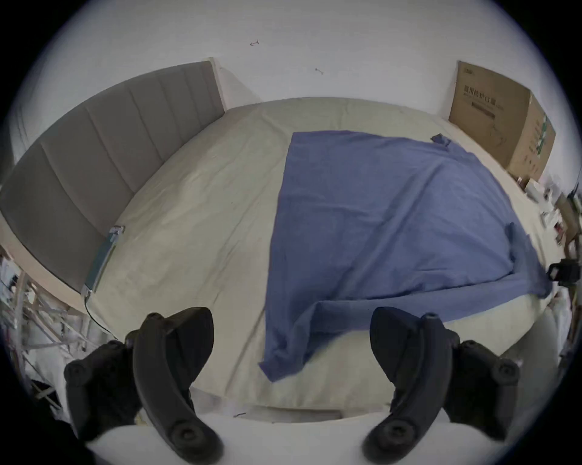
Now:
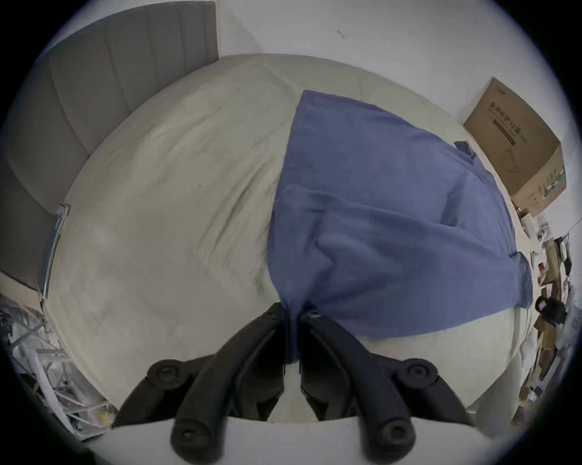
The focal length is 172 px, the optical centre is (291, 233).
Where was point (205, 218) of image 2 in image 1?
[239, 220]
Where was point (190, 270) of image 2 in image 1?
[231, 248]
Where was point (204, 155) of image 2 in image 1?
[232, 186]
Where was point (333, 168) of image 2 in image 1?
[317, 181]
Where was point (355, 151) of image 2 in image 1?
[332, 167]
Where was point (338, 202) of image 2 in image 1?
[321, 199]
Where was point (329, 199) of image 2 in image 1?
[315, 198]
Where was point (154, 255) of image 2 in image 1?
[205, 245]
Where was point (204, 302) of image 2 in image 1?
[241, 263]
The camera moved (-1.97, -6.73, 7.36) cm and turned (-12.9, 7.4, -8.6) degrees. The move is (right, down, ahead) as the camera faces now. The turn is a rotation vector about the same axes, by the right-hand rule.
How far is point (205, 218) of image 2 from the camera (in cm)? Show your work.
Same point in image 1: (239, 220)
Lens distortion: too large to triangulate
Estimated depth ≈ 13.5 cm
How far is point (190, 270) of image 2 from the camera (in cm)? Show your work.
Same point in image 1: (231, 248)
Lens distortion: too large to triangulate
Estimated depth ≈ 11.6 cm
